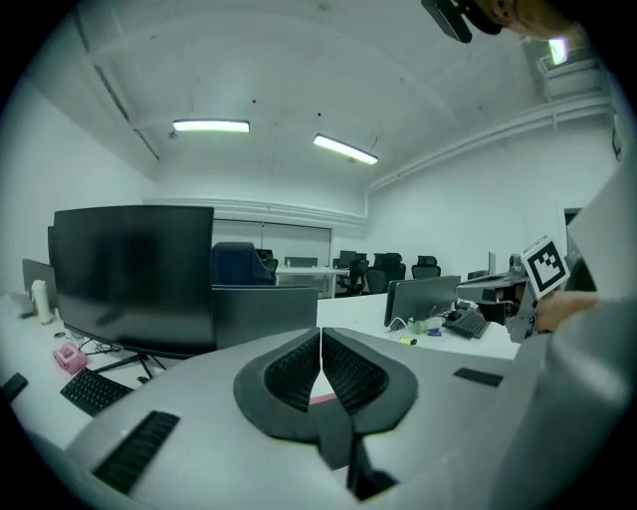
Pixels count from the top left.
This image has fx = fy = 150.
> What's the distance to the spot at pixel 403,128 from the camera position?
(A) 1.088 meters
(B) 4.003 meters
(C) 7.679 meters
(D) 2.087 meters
D
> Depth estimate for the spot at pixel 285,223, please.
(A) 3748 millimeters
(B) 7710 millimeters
A
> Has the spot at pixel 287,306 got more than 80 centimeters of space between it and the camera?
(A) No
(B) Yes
A
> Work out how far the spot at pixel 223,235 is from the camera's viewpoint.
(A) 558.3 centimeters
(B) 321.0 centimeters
B
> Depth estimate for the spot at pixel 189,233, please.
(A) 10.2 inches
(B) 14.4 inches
A
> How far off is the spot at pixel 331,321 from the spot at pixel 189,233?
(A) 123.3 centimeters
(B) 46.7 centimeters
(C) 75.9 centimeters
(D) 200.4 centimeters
C
